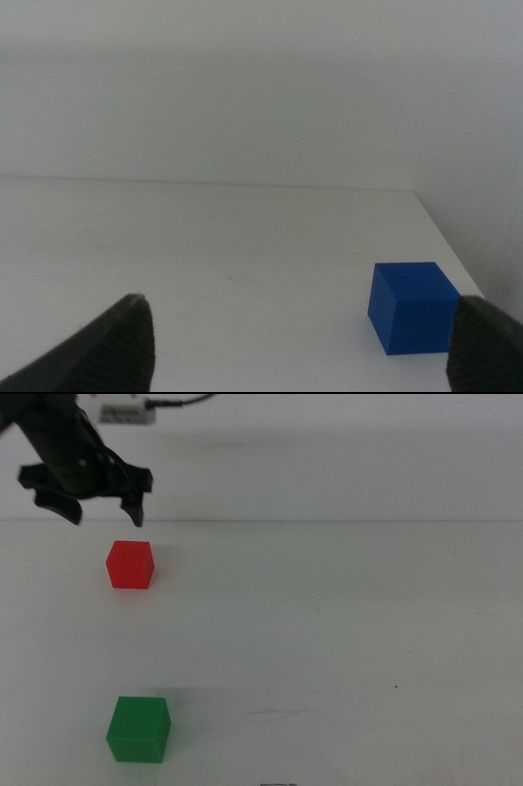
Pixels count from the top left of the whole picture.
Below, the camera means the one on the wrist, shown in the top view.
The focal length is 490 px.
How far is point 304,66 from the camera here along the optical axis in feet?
1.982

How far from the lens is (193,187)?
65.8 cm

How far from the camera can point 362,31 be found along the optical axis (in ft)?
1.924

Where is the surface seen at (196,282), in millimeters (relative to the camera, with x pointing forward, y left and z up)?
(456, 59, -80)

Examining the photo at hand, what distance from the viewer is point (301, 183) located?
66.7 cm

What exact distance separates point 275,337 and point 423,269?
129mm

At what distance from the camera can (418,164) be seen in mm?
653

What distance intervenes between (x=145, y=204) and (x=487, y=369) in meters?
0.538

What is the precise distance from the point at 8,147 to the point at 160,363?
43.6 cm

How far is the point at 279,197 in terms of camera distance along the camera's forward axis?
639mm

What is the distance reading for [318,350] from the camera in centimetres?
37.5

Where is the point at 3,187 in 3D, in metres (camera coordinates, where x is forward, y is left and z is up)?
(0.629, 0.320, 0.010)

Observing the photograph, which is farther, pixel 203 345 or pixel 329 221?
pixel 329 221

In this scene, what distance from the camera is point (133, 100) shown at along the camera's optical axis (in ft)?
2.060

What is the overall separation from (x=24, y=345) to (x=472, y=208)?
565 millimetres

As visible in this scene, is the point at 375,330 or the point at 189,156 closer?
the point at 375,330

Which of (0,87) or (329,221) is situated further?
(0,87)
